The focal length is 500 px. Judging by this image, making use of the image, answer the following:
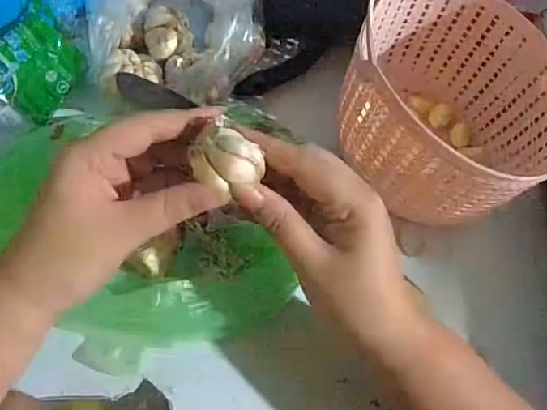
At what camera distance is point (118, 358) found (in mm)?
313

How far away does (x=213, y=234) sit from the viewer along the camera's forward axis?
0.346 metres

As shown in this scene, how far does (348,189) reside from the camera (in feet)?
0.887

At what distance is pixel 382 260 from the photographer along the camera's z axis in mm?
269

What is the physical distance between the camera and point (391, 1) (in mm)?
361

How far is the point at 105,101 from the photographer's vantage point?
360mm

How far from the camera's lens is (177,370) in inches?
12.43

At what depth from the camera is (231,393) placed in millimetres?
317

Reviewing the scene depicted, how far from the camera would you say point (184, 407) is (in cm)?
30.7

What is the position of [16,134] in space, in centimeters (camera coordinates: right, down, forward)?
(-20.7, -5.6, 36.0)

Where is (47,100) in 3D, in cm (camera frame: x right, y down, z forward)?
(-18.1, -8.3, 36.6)
